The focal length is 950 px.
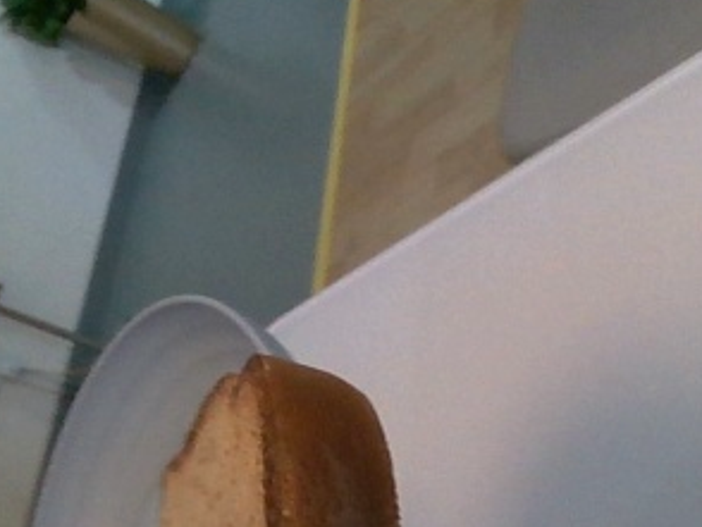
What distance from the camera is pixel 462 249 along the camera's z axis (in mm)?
761

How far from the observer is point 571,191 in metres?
0.674

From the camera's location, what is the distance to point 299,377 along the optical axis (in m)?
0.160

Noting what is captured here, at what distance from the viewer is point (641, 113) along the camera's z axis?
64.8cm

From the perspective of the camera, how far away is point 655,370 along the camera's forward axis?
546mm

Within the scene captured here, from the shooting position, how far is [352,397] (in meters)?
0.164

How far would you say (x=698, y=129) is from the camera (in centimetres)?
59.9
